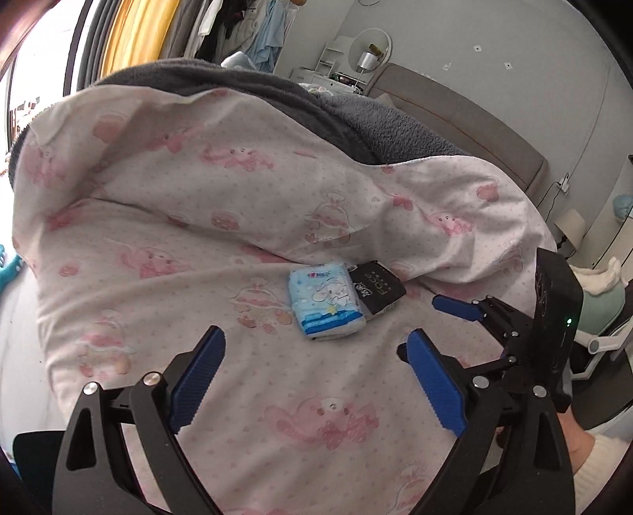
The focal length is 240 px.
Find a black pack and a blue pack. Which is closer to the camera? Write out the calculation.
Black pack: pixel (378, 287), depth ≈ 24.6 cm
Blue pack: pixel (326, 305), depth ≈ 20.4 cm
Depths: 20.4 < 24.6
Closer to the camera: blue pack
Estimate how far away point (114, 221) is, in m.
0.194
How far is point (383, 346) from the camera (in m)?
0.208
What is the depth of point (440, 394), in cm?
7.7
